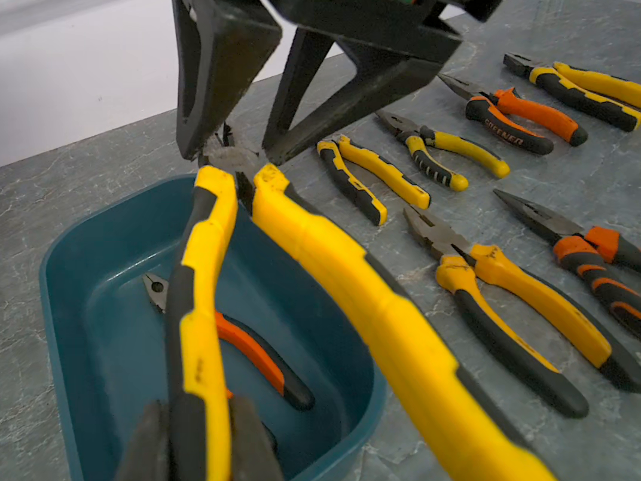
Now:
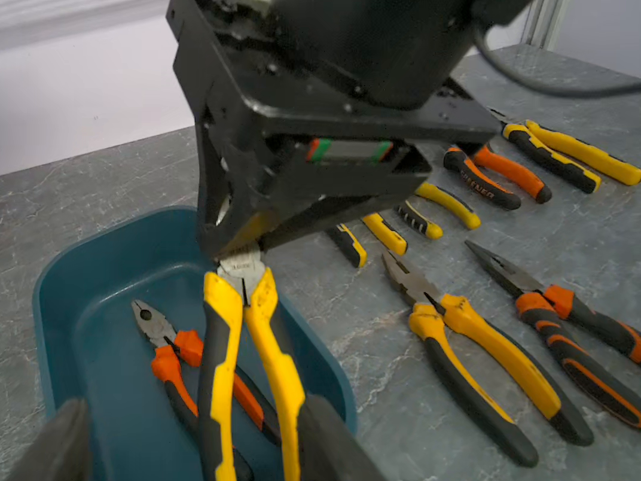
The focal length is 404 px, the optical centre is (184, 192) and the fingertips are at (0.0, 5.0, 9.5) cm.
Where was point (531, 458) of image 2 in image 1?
[581, 408]
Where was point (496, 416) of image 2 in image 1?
[539, 365]
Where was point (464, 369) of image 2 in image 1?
[500, 319]
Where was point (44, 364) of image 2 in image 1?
[52, 340]
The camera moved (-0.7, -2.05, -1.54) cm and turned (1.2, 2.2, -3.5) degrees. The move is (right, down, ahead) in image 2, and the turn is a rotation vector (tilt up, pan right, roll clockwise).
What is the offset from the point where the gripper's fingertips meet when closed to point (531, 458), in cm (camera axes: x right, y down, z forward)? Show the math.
Match in image 1: (581, 408)
Lens distortion: small, but non-square pixels can throw off triangulation
Estimated depth ≈ 23.5 cm
Right of the camera ≈ 20.2 cm
Down from the camera ≈ 14.5 cm
From the fingertips = (right, down, depth) − fingertips = (20.2, 14.5, 23.5) − (0.0, 5.0, 9.5) = (20.2, 9.5, 14.0) cm
Between the fingers? no
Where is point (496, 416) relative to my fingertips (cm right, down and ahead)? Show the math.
Match in image 1: (539, 365)
Lens distortion: small, but non-square pixels can throw off triangulation
Estimated depth ≈ 25.0 cm
Right of the camera ≈ 19.3 cm
Down from the camera ≈ 13.0 cm
From the fingertips = (right, down, depth) − fingertips = (19.3, 13.0, 25.0) − (0.0, 5.0, 9.5) = (19.3, 8.0, 15.5) cm
Between the fingers? no
